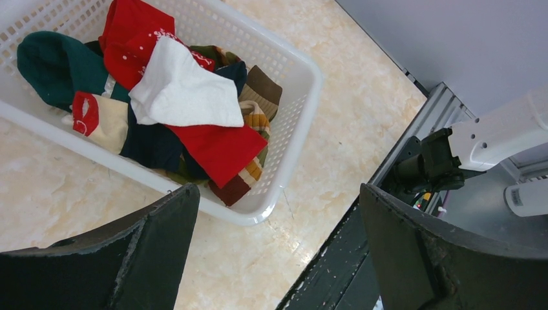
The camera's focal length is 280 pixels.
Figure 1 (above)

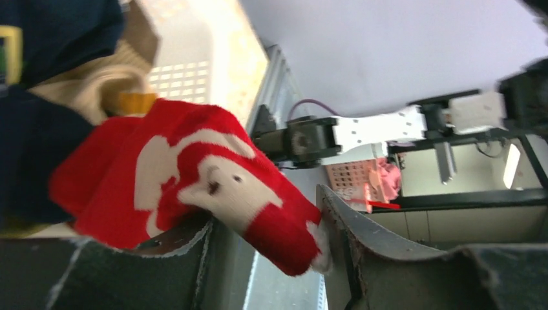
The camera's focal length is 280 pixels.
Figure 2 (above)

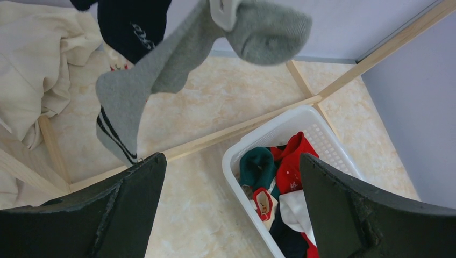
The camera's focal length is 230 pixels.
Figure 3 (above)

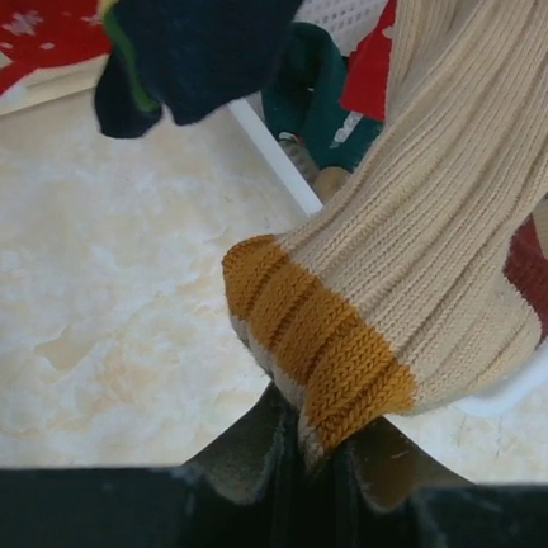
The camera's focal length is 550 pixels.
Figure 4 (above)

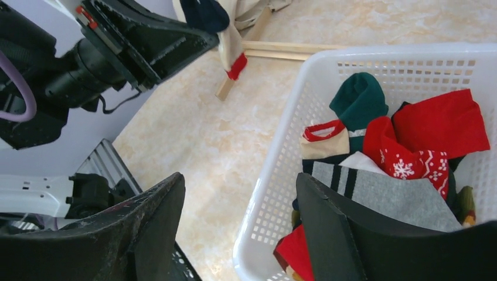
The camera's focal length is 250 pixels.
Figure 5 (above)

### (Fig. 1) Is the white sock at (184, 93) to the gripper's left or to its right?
Left.

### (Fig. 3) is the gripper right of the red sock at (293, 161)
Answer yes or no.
No.

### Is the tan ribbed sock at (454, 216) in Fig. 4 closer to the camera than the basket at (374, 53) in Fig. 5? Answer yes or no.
Yes.

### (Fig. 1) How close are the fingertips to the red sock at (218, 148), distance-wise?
20.5 cm.

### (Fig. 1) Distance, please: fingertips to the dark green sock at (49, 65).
33.8 cm.

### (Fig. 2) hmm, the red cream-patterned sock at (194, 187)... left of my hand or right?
Left.

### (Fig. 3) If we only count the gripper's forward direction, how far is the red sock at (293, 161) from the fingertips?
16.7 cm.

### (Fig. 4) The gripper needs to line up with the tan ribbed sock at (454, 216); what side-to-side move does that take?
2.7 cm right.

